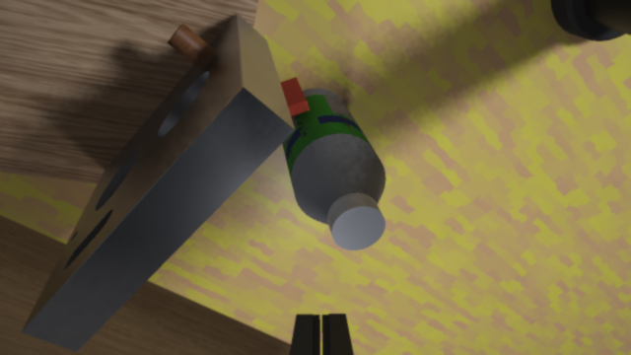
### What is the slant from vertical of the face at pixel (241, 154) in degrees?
90 degrees

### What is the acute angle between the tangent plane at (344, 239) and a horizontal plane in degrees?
0 degrees

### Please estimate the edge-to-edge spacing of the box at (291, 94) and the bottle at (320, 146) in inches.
0.2 inches

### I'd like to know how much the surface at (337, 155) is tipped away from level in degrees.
60 degrees

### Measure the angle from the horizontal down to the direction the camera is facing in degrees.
57 degrees

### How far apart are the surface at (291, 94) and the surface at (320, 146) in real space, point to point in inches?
2.6 inches

